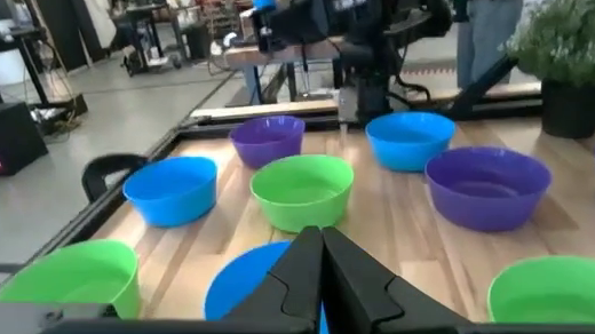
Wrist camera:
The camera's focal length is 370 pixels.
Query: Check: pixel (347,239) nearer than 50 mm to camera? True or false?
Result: false
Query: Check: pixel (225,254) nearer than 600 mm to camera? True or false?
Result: true
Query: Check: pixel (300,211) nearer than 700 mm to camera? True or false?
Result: true
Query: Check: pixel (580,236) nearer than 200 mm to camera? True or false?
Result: false
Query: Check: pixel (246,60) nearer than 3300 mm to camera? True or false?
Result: true
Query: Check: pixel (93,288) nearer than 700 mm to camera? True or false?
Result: true
